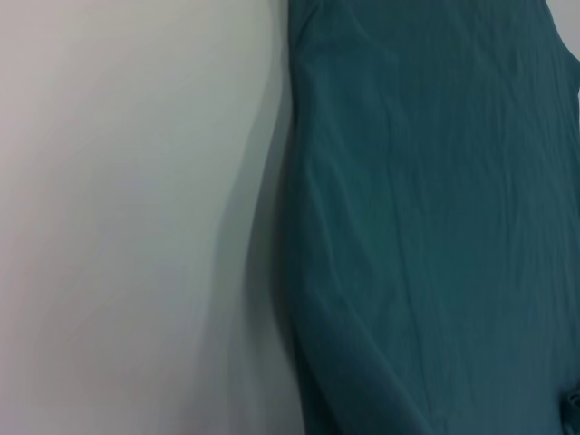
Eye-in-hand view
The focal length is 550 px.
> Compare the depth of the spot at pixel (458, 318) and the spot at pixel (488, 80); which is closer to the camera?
The spot at pixel (458, 318)
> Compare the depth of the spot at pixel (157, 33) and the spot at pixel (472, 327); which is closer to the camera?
The spot at pixel (157, 33)
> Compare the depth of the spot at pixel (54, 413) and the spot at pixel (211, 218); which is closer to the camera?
The spot at pixel (54, 413)
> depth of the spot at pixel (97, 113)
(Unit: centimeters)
Around 15.8cm
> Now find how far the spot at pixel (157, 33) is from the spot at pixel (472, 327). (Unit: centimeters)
Around 24.7cm
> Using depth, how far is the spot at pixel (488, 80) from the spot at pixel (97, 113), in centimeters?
Around 36.1cm
